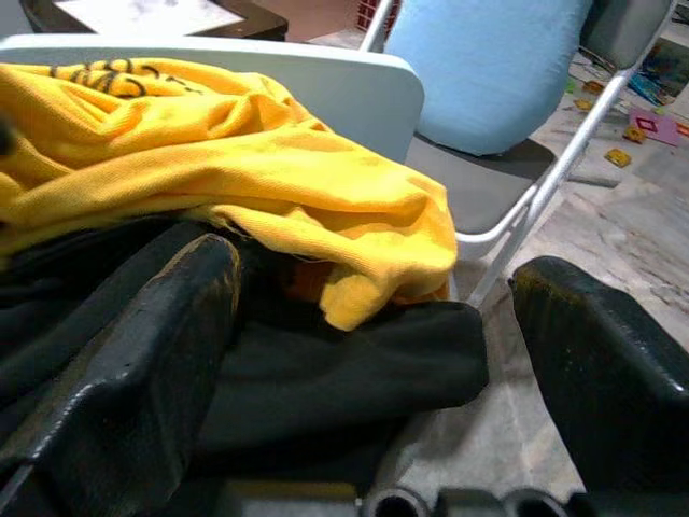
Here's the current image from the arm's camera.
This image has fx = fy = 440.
> Tell me: the point at (x=248, y=27) or the point at (x=495, y=87), which is nearer the camera?
the point at (x=495, y=87)
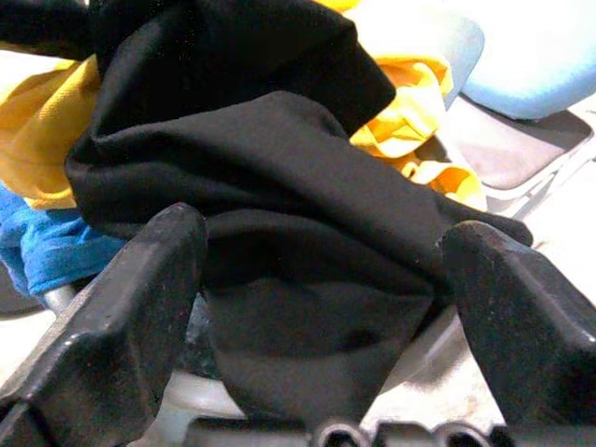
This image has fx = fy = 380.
> Tell me: the point at (x=474, y=342) or the point at (x=454, y=61), which is nearer the camera?
the point at (x=474, y=342)
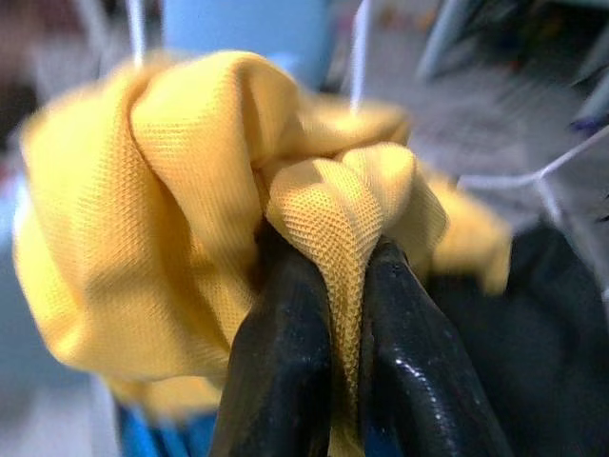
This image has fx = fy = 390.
> Tell me: the point at (x=405, y=185) or the point at (x=212, y=117), which is nearer the camera?
the point at (x=212, y=117)
